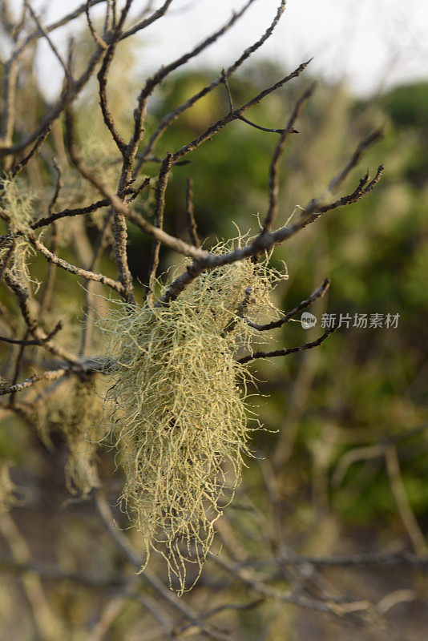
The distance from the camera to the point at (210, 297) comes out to 37.8 cm.
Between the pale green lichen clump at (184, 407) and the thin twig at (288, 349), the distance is 6.7 cm.
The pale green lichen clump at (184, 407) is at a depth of 36.6 cm.
